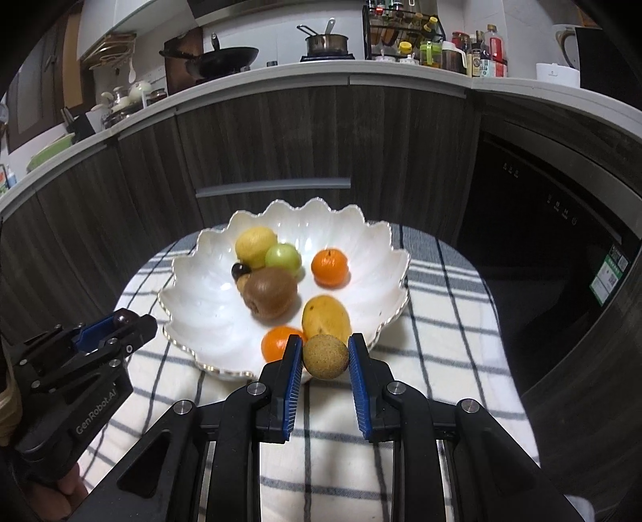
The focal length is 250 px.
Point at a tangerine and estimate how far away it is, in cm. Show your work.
Pixel: (328, 267)
Endpoints: (329, 248), (329, 287)
Size in pixels = 287 - 248 = 39 px
Actual size ≈ 4.8 cm
Depth = focal length × actual size / size in pixels = 250 × 4.8 / 39 = 30.8 cm
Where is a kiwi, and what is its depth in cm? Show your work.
Pixel: (268, 292)
Endpoints: (254, 313), (283, 269)
Size in pixels = √((283 - 254)² + (313 - 269)²) = 53 px
Actual size ≈ 5.8 cm
Depth = focal length × actual size / size in pixels = 250 × 5.8 / 53 = 27.4 cm
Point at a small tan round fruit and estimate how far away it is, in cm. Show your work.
Pixel: (326, 357)
Endpoints: (325, 334), (325, 379)
Size in pixels = 379 - 334 = 45 px
Actual size ≈ 2.1 cm
Depth = focal length × actual size / size in pixels = 250 × 2.1 / 45 = 11.7 cm
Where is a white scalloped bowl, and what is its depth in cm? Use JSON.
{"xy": [212, 325], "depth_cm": 27.1}
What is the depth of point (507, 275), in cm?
90.7
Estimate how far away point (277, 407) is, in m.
0.07
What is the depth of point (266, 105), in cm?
60.1
